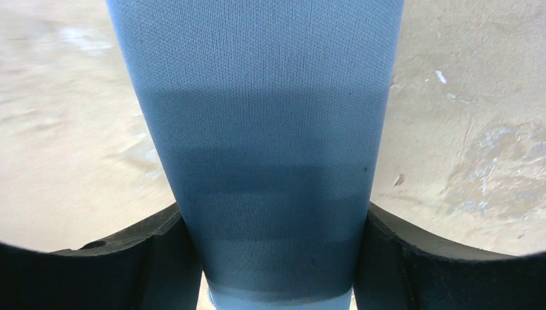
> is point 513,78 more distant from the lens than point 466,238
Answer in JSON.
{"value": false}
> is point 140,33 nearer to camera compared to point 390,164
Answer in JSON.
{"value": true}
> What is the depth value of point 444,196? Use inches. A rough figure will do. Answer in JSON.
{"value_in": 8}
> Point 322,223 — depth? Use inches. A rough figure will do. Answer in JSON.
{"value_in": 4}
> Give me the direct distance from point 513,78 to point 466,238. Use inches. A rough figure will do. Answer in JSON.
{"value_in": 5}
> From point 322,223, how far is point 140,33? Use inches. A rough figure will do. Answer in JSON.
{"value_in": 3}
> what depth is point 262,94 at
Use inches. A rough figure will do. Answer in JSON.
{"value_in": 3}
